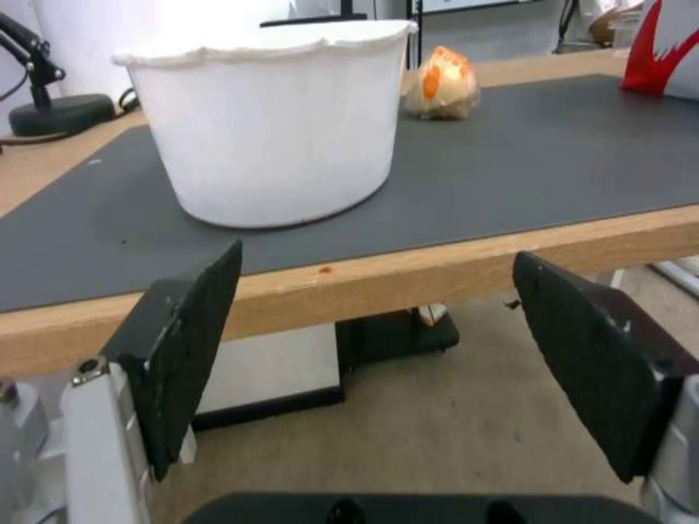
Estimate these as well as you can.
Quick one: the bowl at (277, 124) nearer the lens than the point at (405, 144)? Return a boolean.
Answer:
true
Who is nearer to the camera, the point at (38, 25) or the point at (577, 349)?
Answer:
the point at (577, 349)
Distance, the point at (577, 349) to the point at (405, 144), in centimeters?
Answer:
31.4 cm
Measure how far the point at (300, 452) and the bowl at (277, 124) are from each other. Report lengths in centimeters.
Answer:
95.3 cm
